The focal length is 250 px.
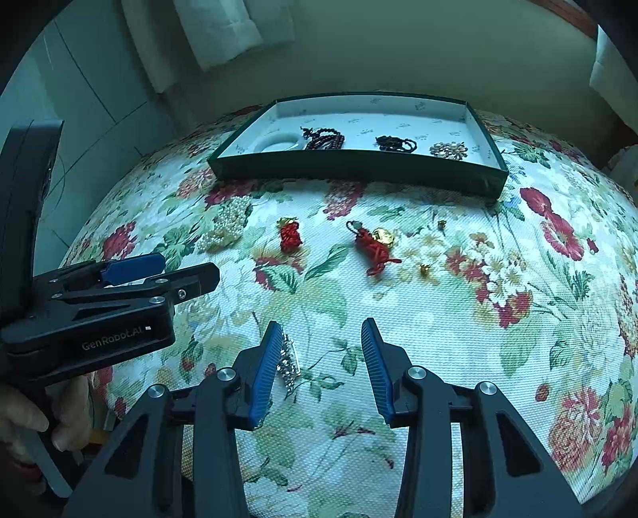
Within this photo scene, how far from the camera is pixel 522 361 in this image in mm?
111

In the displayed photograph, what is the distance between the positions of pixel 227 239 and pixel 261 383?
15.7 cm

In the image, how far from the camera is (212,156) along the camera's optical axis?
26.3 cm

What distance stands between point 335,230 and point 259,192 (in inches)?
4.15

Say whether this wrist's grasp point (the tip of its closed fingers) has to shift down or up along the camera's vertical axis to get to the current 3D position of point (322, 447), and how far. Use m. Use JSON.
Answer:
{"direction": "down", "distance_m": 0.066}

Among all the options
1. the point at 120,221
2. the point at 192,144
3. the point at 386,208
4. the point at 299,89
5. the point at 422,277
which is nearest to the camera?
the point at 422,277

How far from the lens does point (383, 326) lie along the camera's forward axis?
14.8 centimetres

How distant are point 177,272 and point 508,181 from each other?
0.317 meters

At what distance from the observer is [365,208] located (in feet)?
0.683

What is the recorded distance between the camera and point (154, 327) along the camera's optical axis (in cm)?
7.9

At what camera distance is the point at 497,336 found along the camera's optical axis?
0.411ft

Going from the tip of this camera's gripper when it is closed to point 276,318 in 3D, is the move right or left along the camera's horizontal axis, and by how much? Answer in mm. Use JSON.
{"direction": "left", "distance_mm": 32}

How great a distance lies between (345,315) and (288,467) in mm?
105

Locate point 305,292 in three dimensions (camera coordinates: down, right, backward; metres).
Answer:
(0.018, -0.011, -0.171)

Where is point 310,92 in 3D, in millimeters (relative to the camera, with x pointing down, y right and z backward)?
(-442, -30, -506)

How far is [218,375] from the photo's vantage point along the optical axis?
7.5 centimetres

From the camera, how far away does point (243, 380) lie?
0.249 feet

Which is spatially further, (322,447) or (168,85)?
(168,85)

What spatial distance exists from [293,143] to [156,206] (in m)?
0.220

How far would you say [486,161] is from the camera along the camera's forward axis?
8.42 inches

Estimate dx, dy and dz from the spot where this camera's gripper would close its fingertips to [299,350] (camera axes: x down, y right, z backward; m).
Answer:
(0.017, -0.015, -0.018)

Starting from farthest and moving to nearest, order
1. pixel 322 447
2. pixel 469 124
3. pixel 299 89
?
pixel 299 89 > pixel 469 124 > pixel 322 447

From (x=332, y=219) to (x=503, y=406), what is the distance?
0.183 m

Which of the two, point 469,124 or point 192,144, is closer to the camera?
point 469,124

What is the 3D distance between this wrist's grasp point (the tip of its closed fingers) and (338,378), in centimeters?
3.1

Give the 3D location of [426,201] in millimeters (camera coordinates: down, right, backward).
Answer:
(-60, 95, -202)

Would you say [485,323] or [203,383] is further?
[485,323]
